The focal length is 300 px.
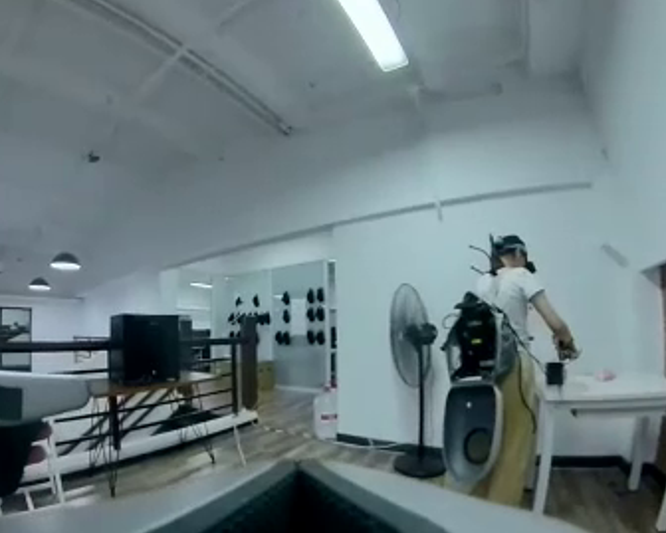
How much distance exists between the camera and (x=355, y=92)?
2853 millimetres

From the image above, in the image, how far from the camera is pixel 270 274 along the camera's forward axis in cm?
519.2

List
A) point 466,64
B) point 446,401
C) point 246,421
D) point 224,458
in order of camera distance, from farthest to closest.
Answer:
point 246,421 → point 466,64 → point 224,458 → point 446,401

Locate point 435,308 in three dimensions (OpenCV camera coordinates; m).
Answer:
(0.813, 0.318, 2.331)

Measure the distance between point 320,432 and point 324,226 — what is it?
1.997m

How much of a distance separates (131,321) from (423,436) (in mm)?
2220

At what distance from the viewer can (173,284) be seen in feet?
13.603

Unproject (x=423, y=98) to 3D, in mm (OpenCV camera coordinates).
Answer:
(878, -1611, 2711)

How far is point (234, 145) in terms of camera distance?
148.15 inches

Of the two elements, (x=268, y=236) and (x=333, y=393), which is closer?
(x=333, y=393)

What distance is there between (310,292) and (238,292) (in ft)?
4.027

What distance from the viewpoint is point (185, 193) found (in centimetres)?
410.3

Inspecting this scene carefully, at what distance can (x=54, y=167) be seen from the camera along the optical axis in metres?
3.111

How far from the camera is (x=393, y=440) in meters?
2.225

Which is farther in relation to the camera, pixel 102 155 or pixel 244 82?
pixel 102 155

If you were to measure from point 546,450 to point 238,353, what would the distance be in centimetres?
292.2

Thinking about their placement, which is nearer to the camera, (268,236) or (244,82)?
(244,82)

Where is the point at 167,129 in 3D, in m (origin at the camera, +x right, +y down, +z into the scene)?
(-1.884, -1.663, 3.088)

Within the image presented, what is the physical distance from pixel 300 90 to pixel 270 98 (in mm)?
315

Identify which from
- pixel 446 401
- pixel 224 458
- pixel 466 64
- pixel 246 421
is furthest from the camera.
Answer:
pixel 246 421

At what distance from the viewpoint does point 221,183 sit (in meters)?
3.776

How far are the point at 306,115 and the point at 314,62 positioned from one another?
73.4cm

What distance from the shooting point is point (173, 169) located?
12.914 ft
